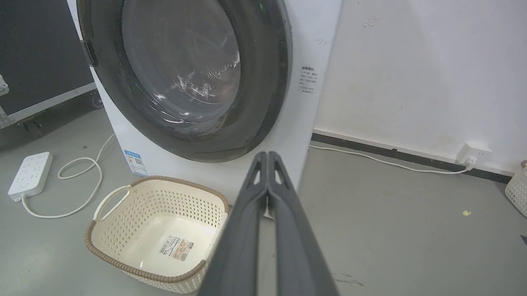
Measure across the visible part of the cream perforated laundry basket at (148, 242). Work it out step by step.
Physical size ~ 26.1 cm
Endpoints: (135, 277), (174, 178)
Size in pixels = sqrt((174 - 135)**2 + (277 - 178)**2) = 106 px
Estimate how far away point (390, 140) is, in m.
0.902
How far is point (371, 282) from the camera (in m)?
0.523
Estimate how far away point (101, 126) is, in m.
1.064
